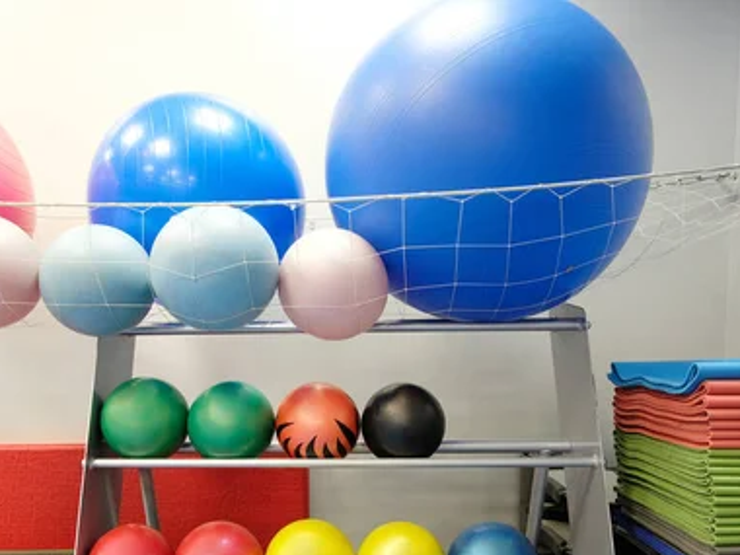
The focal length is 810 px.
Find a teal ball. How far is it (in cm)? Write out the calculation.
Location: (96, 281)
Opposite edges: (49, 246), (145, 316)
Apparent span = √((145 - 49)² + (316 - 246)²) = 119 px
True span ≈ 23.0 cm
Depth = focal length · true span / apparent span = 810 · 23.0 / 119 = 156.6 cm
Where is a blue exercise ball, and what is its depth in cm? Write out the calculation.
Location: (193, 166)
Opposite edges: (94, 158), (300, 176)
Apparent span = √((300 - 94)² + (176 - 158)²) = 207 px
True span ≈ 42.9 cm
Depth = focal length · true span / apparent span = 810 · 42.9 / 207 = 167.9 cm
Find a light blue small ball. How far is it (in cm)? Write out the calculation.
Location: (215, 267)
Opposite edges: (154, 244), (275, 291)
Apparent span = √((275 - 154)² + (291 - 244)²) = 130 px
True span ≈ 24.1 cm
Depth = focal length · true span / apparent span = 810 · 24.1 / 130 = 150.2 cm
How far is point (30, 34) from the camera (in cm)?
225.7
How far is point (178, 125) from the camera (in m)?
1.675
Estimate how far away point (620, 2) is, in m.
2.187
